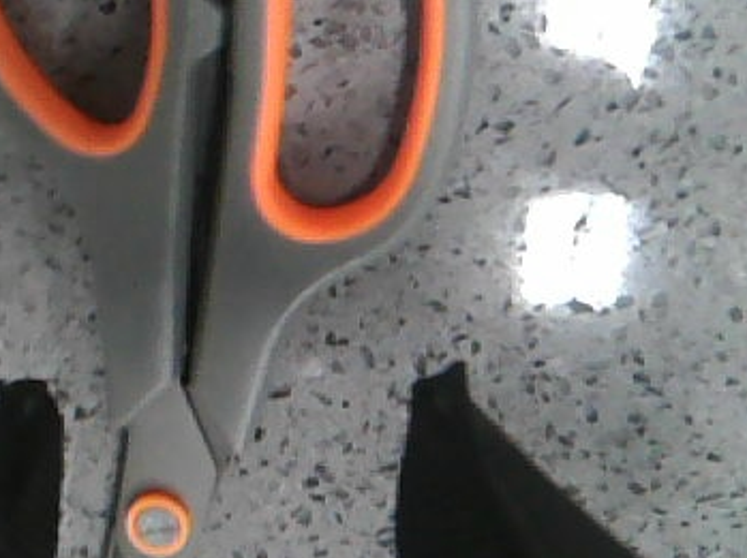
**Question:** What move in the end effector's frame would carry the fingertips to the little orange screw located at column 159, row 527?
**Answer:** Left 1.1 centimetres, then down 4.4 centimetres, then forward 4.3 centimetres.

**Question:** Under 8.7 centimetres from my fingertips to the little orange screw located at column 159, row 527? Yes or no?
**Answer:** Yes.

